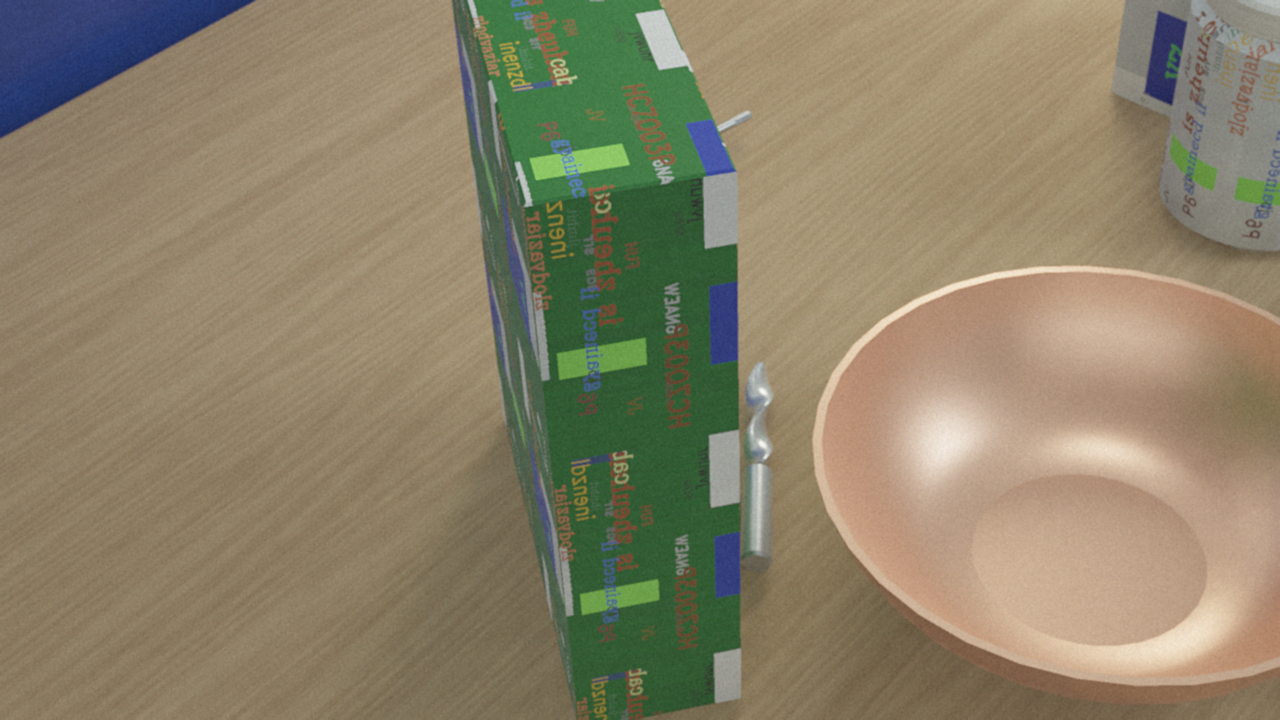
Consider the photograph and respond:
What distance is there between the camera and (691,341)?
0.502 m

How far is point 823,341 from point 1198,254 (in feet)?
0.552

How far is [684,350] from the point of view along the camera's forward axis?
1.652 ft

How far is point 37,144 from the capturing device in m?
0.871

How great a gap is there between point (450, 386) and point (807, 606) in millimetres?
179

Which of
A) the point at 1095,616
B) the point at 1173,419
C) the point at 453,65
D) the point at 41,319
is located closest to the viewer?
the point at 1095,616

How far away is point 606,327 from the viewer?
0.492 metres

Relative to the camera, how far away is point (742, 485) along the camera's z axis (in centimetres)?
67.5

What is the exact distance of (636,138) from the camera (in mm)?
479

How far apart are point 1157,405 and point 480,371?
26.2 centimetres

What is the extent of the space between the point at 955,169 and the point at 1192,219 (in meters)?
0.108

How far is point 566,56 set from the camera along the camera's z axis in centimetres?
51.0

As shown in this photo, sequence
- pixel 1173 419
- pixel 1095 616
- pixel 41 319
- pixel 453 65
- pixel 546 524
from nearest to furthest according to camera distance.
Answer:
pixel 546 524
pixel 1095 616
pixel 1173 419
pixel 41 319
pixel 453 65

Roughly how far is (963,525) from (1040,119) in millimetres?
267

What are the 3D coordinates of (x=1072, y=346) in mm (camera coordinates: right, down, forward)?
(162, -5, 690)

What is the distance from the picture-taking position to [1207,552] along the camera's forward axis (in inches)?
25.41

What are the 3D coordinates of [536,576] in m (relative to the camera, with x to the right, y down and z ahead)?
(-0.037, 0.077, 0.656)

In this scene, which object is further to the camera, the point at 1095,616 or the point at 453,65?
the point at 453,65

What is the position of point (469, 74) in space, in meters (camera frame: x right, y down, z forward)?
(-0.053, -0.089, 0.570)

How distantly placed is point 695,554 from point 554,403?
0.269 ft

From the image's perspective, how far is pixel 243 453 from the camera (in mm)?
709

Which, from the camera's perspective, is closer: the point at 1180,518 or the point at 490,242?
the point at 490,242

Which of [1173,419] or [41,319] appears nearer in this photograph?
[1173,419]
